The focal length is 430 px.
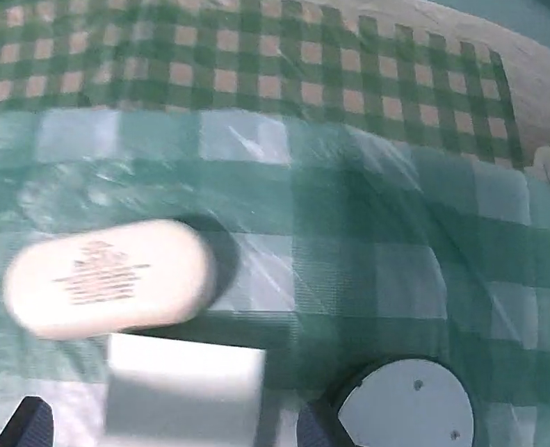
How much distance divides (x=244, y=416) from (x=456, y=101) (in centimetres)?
62.5

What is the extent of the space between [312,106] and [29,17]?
18.01 inches

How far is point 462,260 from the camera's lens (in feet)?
0.581

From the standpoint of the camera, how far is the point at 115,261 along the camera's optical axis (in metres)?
0.130

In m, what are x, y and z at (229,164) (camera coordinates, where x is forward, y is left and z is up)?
(0.171, 0.018, 0.024)

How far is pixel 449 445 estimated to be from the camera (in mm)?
128

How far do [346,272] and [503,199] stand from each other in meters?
0.093

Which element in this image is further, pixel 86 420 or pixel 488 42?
pixel 488 42

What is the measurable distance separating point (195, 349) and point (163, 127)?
9.3 cm

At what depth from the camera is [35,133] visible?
0.534ft

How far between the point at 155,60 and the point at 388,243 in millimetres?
478

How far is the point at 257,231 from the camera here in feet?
0.546

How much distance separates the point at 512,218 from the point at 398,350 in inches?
3.52

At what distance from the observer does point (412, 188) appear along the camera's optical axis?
0.594 feet

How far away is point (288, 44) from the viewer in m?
0.589

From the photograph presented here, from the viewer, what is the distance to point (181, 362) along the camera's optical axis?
0.123 metres

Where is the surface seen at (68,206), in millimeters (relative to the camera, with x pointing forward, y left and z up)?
(157, 81, 9)

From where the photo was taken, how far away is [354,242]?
17.1cm

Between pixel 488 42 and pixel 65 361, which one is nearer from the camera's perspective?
pixel 65 361

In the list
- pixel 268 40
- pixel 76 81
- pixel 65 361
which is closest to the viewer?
pixel 65 361

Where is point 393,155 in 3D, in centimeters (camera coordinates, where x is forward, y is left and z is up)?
(18.3, -5.3, 3.1)

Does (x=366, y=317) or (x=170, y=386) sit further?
(x=366, y=317)

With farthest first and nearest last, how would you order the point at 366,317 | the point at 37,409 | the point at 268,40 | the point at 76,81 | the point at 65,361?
1. the point at 268,40
2. the point at 76,81
3. the point at 366,317
4. the point at 65,361
5. the point at 37,409
